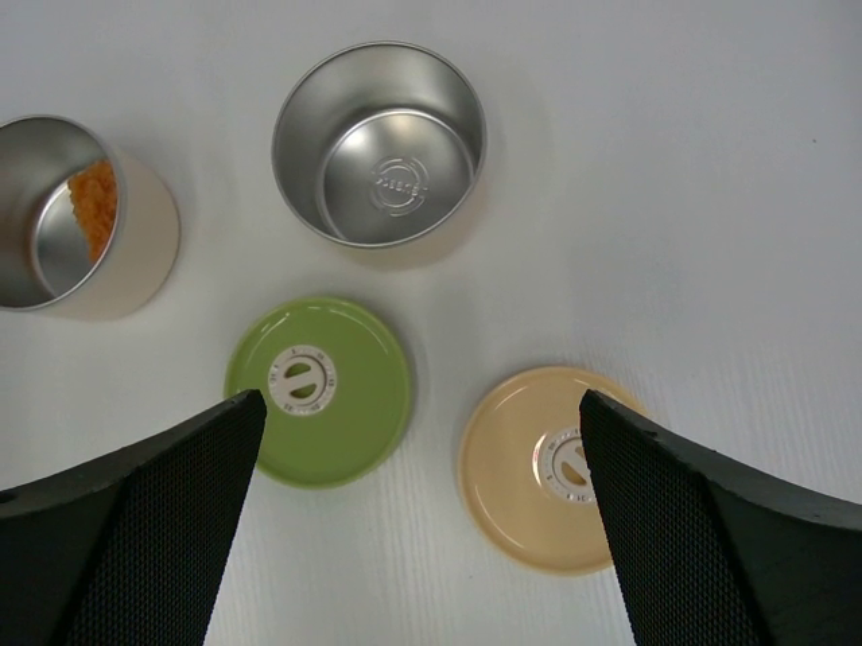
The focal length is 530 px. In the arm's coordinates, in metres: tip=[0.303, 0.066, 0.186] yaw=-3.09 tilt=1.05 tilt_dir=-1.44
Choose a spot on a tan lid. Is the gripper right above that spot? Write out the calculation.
Tan lid: at (546, 464)
Where the gripper would land: (458, 409)
Gap right in the picture ≈ 0.050 m
Gap up in the picture ≈ -0.031 m
Picture right, in the arm's axes = (cos(yaw), sin(yaw)) = (cos(-3.09), sin(-3.09)) = (-0.999, -0.052)
Picture up, in the arm's axes = (-sin(yaw), cos(yaw)) = (0.052, -0.999)
Move = gap right × picture right + gap up × picture up = 0.050 × (-0.999, -0.052) + (-0.031) × (0.052, -0.999) = (-0.052, 0.028) m
Target = tip + move = (0.303, 0.066) + (-0.052, 0.028) = (0.251, 0.094) m
Distance to move = √((-0.052)² + 0.028²) = 0.059 m
Lined up (within 0.02 m)? 0.059 ≥ 0.02, so no
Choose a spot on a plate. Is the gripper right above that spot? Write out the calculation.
Plate: at (350, 424)
Where the gripper would land: (458, 409)
Gap right in the picture ≈ -0.064 m
Gap up in the picture ≈ -0.010 m
Picture right, in the arm's axes = (cos(yaw), sin(yaw)) = (cos(-3.09), sin(-3.09)) = (-0.999, -0.052)
Picture up, in the arm's axes = (-sin(yaw), cos(yaw)) = (0.052, -0.999)
Move = gap right × picture right + gap up × picture up = -0.064 × (-0.999, -0.052) + (-0.010) × (0.052, -0.999) = (0.063, 0.013) m
Target = tip + move = (0.303, 0.066) + (0.063, 0.013) = (0.366, 0.079) m
Distance to move = √(0.063² + 0.013²) = 0.064 m
Lined up (within 0.02 m)? 0.064 ≥ 0.02, so no
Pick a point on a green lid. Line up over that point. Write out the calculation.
Green lid: at (317, 390)
Where the gripper would land: (458, 409)
Gap right in the picture ≈ -0.084 m
Gap up in the picture ≈ 0.010 m
Picture right, in the arm's axes = (cos(yaw), sin(yaw)) = (cos(-3.09), sin(-3.09)) = (-0.999, -0.052)
Picture up, in the arm's axes = (-sin(yaw), cos(yaw)) = (0.052, -0.999)
Move = gap right × picture right + gap up × picture up = -0.084 × (-0.999, -0.052) + 0.010 × (0.052, -0.999) = (0.084, -0.006) m
Target = tip + move = (0.303, 0.066) + (0.084, -0.006) = (0.387, 0.060) m
Distance to move = √(0.084² + (-0.006)²) = 0.084 m
Lined up to begin with (within 0.02 m)? 0.084 ≥ 0.02, so no
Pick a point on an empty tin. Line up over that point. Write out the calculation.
Empty tin: at (380, 143)
Where the gripper would land: (458, 409)
Gap right in the picture ≈ -0.048 m
Gap up in the picture ≈ 0.167 m
Picture right, in the arm's axes = (cos(yaw), sin(yaw)) = (cos(-3.09), sin(-3.09)) = (-0.999, -0.052)
Picture up, in the arm's axes = (-sin(yaw), cos(yaw)) = (0.052, -0.999)
Move = gap right × picture right + gap up × picture up = -0.048 × (-0.999, -0.052) + 0.167 × (0.052, -0.999) = (0.057, -0.164) m
Target = tip + move = (0.303, 0.066) + (0.057, -0.164) = (0.360, -0.098) m
Distance to move = √(0.057² + (-0.164)²) = 0.174 m
Lined up to begin with (within 0.02 m)? 0.174 ≥ 0.02, so no
